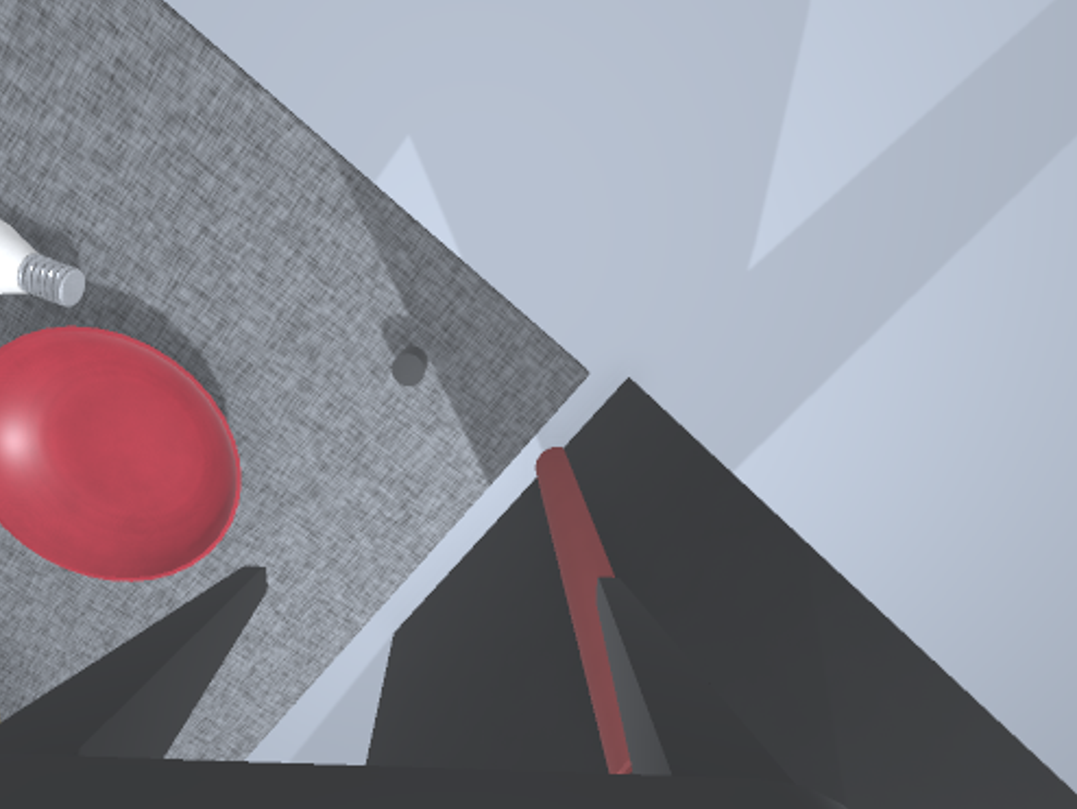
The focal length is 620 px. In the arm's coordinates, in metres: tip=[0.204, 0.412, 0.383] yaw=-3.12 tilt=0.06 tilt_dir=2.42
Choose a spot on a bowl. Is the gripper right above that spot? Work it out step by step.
Bowl: pixel (101, 454)
Going straight down, the gripper lands at: (461, 361)
Gap right in the image ~ -0.263 m
Gap up in the image ~ -0.073 m
Image right, in the arm's axes = (cos(yaw), sin(yaw)) = (cos(-3.12), sin(-3.12)) = (-1.000, -0.022)
Image up, in the arm's axes = (-sin(yaw), cos(yaw)) = (0.022, -1.000)
Move = gap right * image right + gap up * image up = -0.263 * (-1.000, -0.022) + (-0.073) * (0.022, -1.000) = (0.261, 0.079) m
New position = tip + move = (0.204, 0.412) + (0.261, 0.079) = (0.465, 0.491) m
Distance to move = sqrt(0.261**2 + 0.079**2) = 0.273 m
Lined up (within 0.02 m)? 0.273 >= 0.02, so no
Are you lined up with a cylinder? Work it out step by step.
Cylinder: pixel (410, 365)
Going straight down, the gripper lands at: (461, 361)
Gap right in the image ~ -0.033 m
Gap up in the image ~ 0.004 m
Image right, in the arm's axes = (cos(yaw), sin(yaw)) = (cos(-3.12), sin(-3.12)) = (-1.000, -0.022)
Image up, in the arm's axes = (-sin(yaw), cos(yaw)) = (0.022, -1.000)
Move = gap right * image right + gap up * image up = -0.033 * (-1.000, -0.022) + 0.004 * (0.022, -1.000) = (0.033, -0.003) m
New position = tip + move = (0.204, 0.412) + (0.033, -0.003) = (0.237, 0.409) m
Distance to move = sqrt(0.033**2 + (-0.003)**2) = 0.033 m
Lined up (within 0.02 m)? 0.033 >= 0.02, so no
